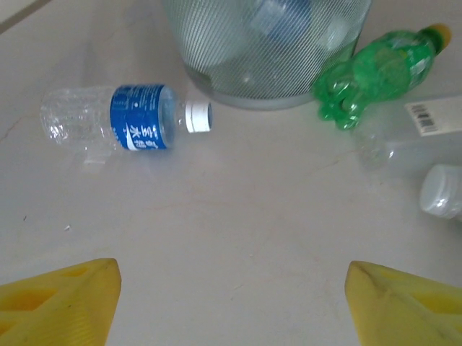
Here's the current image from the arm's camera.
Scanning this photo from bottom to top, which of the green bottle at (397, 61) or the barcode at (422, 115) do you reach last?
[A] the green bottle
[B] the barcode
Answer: [A]
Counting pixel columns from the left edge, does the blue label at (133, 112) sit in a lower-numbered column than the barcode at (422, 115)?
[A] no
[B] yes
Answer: [B]
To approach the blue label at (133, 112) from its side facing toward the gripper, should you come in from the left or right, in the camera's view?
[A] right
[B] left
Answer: [A]
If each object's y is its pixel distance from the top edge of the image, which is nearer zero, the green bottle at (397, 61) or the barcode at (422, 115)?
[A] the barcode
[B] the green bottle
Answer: [B]
